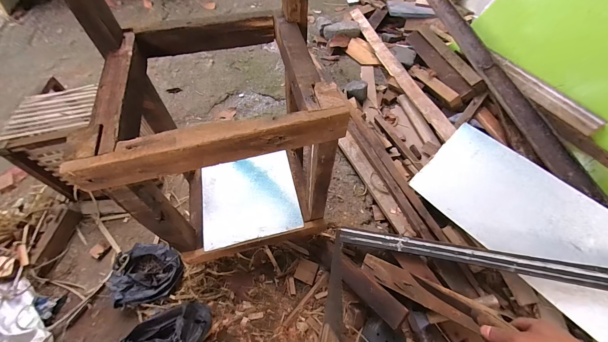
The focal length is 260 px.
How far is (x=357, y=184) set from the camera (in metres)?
0.954

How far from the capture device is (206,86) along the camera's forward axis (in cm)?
128.8

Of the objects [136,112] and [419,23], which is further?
[419,23]

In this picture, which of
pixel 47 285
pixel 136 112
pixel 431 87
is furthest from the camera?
pixel 431 87

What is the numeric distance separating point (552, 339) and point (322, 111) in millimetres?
394

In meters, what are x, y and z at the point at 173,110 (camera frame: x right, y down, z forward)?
(-0.593, -0.274, 1.198)

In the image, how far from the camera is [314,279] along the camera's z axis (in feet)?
2.651

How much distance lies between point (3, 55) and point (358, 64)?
2014 mm

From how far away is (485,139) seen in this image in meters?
0.831

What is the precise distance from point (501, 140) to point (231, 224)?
0.925 m

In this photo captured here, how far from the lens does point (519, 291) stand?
70.9 centimetres

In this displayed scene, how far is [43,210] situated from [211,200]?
2.018ft

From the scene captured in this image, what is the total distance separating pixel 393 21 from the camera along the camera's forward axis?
140.6 cm

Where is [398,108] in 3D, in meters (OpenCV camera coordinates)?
(0.400, -0.263, 1.113)

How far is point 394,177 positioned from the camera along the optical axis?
2.952 feet

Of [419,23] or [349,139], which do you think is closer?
[349,139]

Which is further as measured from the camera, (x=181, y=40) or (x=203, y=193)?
(x=203, y=193)

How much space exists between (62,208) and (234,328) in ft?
2.368

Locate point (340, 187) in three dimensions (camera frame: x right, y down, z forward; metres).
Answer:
(0.133, 0.060, 0.953)

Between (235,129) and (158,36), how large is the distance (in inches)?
12.96

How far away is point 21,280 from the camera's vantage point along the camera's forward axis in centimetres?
77.3

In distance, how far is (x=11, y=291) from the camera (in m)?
0.761

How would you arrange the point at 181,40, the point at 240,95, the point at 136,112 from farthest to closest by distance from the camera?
the point at 240,95 → the point at 181,40 → the point at 136,112
